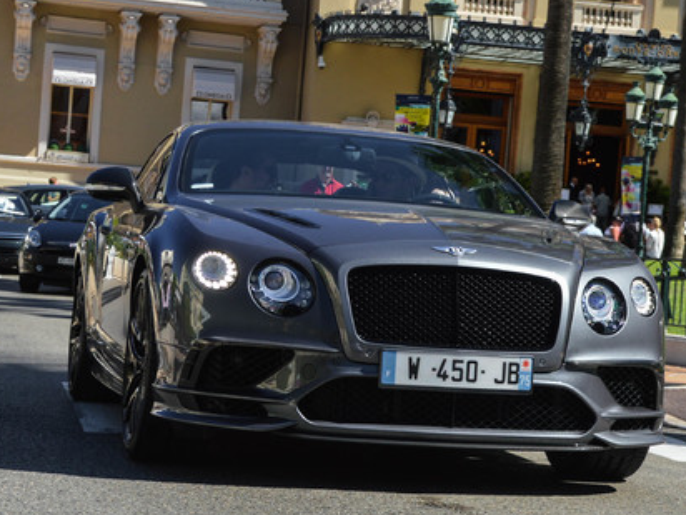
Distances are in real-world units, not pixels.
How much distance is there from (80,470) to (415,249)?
1.63m

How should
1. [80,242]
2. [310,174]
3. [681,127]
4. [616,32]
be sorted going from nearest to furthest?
[310,174]
[80,242]
[681,127]
[616,32]

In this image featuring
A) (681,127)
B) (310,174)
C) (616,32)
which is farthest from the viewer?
(616,32)

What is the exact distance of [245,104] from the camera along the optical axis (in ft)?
129

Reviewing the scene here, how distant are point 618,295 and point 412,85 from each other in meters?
31.8

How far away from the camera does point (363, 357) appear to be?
5.91 m

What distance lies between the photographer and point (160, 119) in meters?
39.0

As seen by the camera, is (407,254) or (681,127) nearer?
(407,254)

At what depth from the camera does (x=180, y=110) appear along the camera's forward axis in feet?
128

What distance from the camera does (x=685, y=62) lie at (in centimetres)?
2974

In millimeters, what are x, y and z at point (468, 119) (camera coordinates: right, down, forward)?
(3130, -3442, 38777)

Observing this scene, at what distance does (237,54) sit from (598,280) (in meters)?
33.5

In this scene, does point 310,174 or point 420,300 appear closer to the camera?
point 420,300

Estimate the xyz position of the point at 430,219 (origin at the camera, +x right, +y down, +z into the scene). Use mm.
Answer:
(373, -163, 6651)

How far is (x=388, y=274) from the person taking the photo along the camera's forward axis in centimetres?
601

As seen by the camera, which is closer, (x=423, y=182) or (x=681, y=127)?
(x=423, y=182)

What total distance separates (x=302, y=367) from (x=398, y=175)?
1.85m

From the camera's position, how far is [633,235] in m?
28.4

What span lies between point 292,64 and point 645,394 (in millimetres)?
33590

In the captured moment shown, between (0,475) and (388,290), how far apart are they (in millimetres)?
1682

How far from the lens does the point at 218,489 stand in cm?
604

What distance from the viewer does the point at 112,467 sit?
643 centimetres

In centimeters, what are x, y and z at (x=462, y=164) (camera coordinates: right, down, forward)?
(60, -47, 791)
